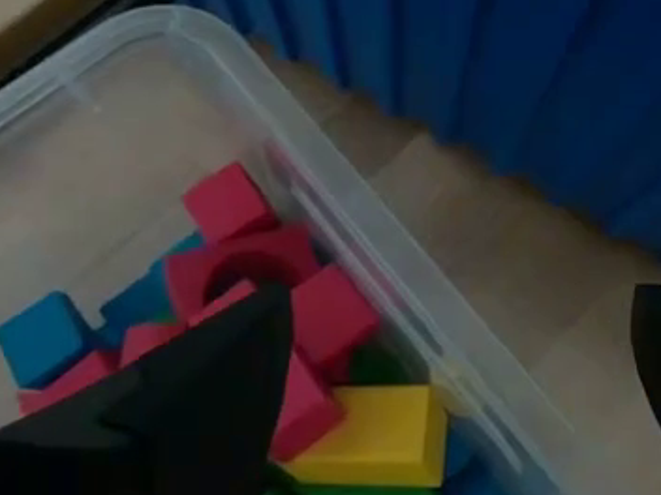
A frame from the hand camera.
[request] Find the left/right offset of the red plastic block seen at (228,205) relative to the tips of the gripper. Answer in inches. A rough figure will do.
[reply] 4 inches left
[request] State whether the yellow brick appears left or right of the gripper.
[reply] left
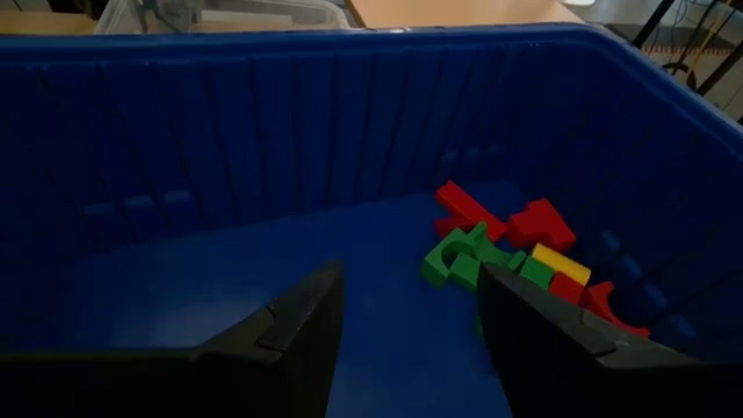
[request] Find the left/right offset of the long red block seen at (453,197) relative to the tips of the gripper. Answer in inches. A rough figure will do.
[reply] 3 inches right
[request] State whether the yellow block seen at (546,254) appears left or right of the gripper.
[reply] right
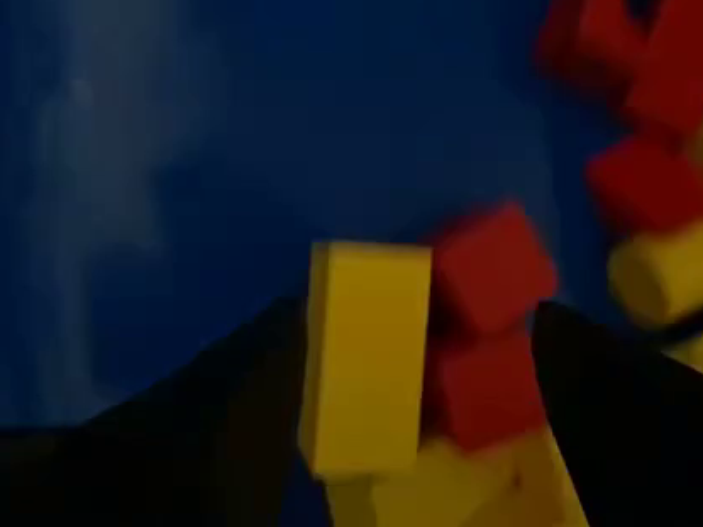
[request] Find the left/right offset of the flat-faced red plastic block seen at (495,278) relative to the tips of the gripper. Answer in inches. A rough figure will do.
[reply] 1 inch right
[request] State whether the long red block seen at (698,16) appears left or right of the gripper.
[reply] right
